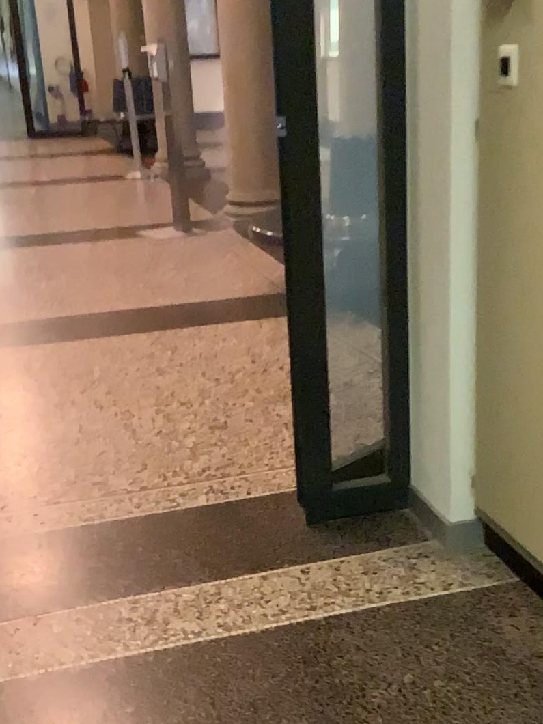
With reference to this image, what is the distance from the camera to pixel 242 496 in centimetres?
343

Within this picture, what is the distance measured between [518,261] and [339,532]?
100 centimetres

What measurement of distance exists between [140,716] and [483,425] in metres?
1.18

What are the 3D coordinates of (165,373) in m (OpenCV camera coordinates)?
(-0.45, 0.05, 4.67)

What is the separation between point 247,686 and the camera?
7.96 feet

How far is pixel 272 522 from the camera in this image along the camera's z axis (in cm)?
324

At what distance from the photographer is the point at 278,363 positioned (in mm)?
4655

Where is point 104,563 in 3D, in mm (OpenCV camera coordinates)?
(-469, 564, 3047)

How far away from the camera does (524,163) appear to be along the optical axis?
8.17 feet

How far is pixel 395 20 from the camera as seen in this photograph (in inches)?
112

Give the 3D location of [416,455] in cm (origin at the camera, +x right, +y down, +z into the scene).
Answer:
(43, 28, 322)

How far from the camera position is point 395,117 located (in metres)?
2.96

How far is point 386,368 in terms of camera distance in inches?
126

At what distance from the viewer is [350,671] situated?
2.46 meters
